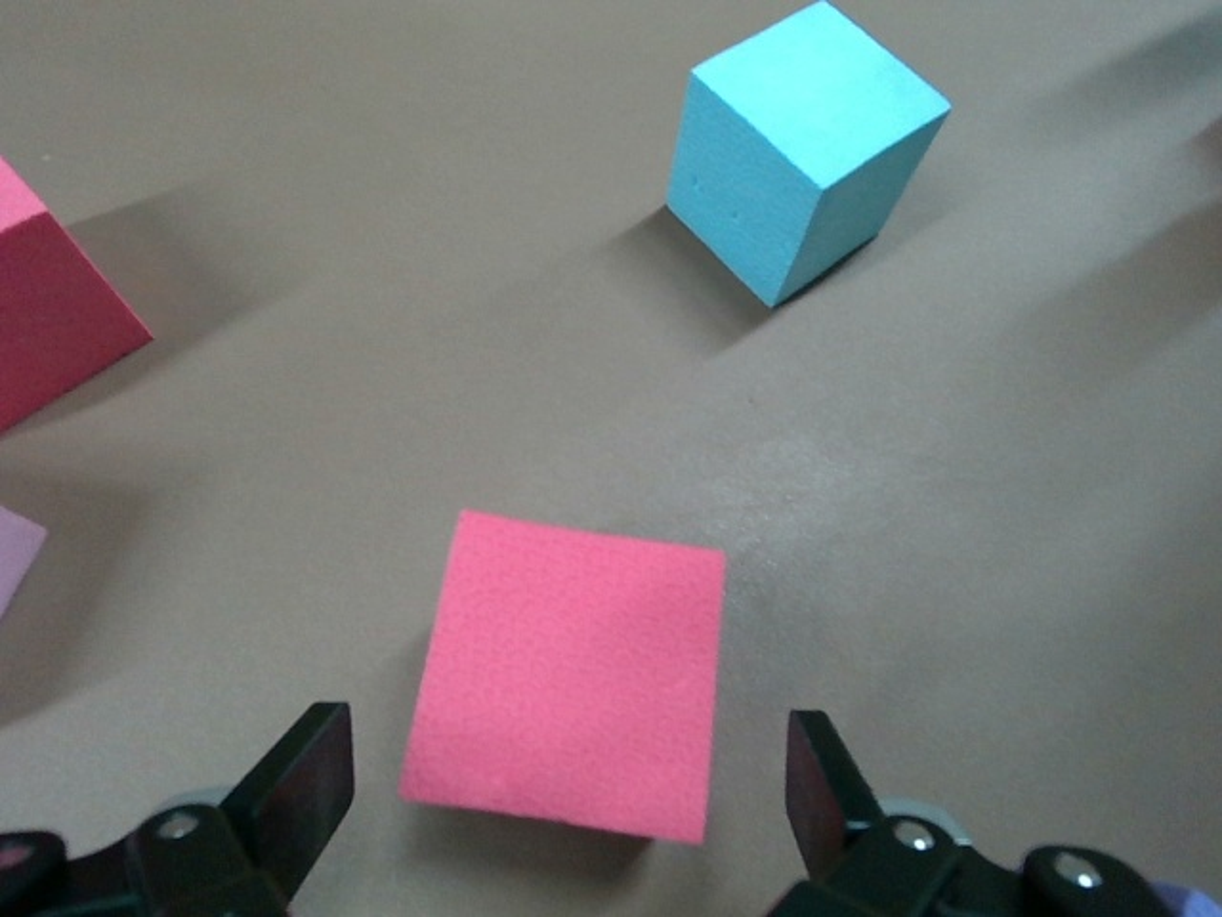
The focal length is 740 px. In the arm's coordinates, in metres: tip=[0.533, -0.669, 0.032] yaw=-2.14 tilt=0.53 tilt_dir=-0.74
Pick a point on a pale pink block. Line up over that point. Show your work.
Pale pink block: pixel (23, 535)
Spot straight below the gripper: (570, 747)
Error right in the picture ≈ -0.151 m
Error up in the picture ≈ 0.059 m
Picture right, in the arm's axes = (cos(yaw), sin(yaw)) = (cos(-2.14), sin(-2.14)) = (-0.539, -0.842)
Picture up, in the arm's axes = (-sin(yaw), cos(yaw)) = (0.842, -0.539)
Move = error right × picture right + error up × picture up = -0.151 × (-0.539, -0.842) + 0.059 × (0.842, -0.539) = (0.131, 0.095) m
New position = tip + move = (0.533, -0.669) + (0.131, 0.095) = (0.664, -0.574) m
Distance to move = √(0.131² + 0.095²) = 0.162 m
Lined up already (within 0.02 m)? 0.162 ≥ 0.02, so no
